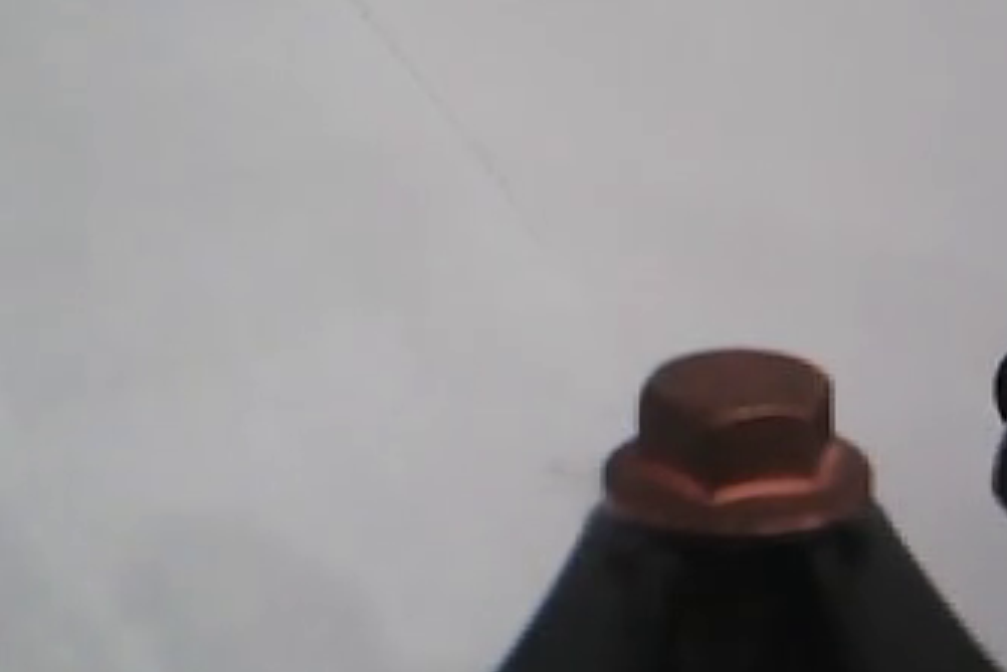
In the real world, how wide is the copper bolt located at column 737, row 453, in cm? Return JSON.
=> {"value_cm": 1.6}
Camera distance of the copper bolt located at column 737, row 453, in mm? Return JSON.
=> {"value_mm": 105}
